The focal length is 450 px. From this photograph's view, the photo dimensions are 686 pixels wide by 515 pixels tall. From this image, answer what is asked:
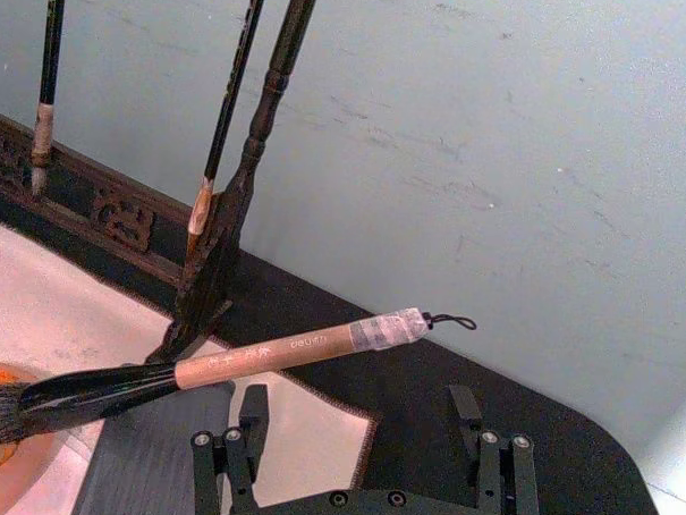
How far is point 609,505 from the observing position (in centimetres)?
35.9

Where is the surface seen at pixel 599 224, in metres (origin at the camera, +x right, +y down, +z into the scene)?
(0.226, -0.030, 0.394)

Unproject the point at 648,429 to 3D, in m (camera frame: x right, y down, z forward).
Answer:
(0.307, 0.173, 0.449)

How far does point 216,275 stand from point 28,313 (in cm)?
13.5

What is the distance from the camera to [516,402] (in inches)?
16.81

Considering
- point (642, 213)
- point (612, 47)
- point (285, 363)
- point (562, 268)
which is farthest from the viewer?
point (562, 268)

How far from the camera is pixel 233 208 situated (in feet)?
0.904

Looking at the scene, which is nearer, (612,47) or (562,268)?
(612,47)

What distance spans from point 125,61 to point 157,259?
0.272m

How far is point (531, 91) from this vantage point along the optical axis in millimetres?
372

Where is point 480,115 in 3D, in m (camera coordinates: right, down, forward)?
(0.119, -0.124, 0.388)

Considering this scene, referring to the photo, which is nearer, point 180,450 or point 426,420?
point 180,450

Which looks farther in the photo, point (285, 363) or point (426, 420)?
point (426, 420)

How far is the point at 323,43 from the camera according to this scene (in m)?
0.402

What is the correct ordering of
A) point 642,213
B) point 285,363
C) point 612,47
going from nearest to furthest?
1. point 285,363
2. point 612,47
3. point 642,213

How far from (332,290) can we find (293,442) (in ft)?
0.702

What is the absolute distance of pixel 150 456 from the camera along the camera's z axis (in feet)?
0.666

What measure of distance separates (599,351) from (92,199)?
1.530ft

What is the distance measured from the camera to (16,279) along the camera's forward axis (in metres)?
0.325

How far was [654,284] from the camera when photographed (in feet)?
1.311

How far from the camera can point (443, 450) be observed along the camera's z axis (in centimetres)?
33.8

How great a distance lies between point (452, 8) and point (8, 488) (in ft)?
1.411

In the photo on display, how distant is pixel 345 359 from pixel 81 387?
0.229 metres
